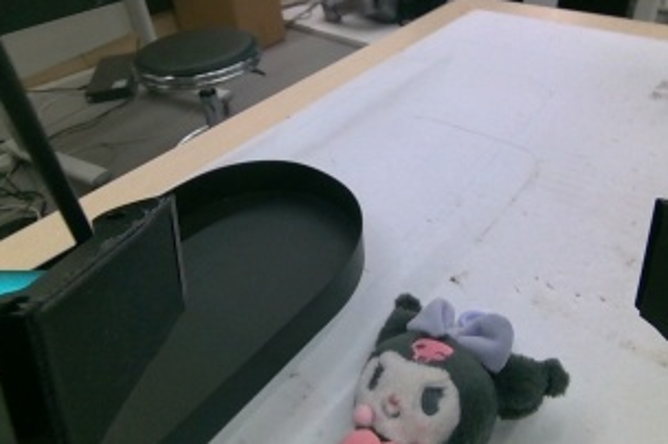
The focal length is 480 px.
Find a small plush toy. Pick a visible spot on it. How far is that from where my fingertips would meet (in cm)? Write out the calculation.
Where the fingertips would meet: at (403, 220), depth ≈ 11.4 cm
Small plush toy: at (444, 381), depth ≈ 19.3 cm
Forward = object depth - fingertip depth = 19.3 - 11.4 = 7.9 cm
Right of the fingertips ≈ 2.4 cm
Down from the fingertips ≈ 7.0 cm
Total distance = √(forward² + right² + down²) = √(7.9² + 2.4² + 7.0²) = 10.8 cm
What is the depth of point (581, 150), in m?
0.414
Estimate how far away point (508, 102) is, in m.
0.491
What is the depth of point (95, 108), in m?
2.019
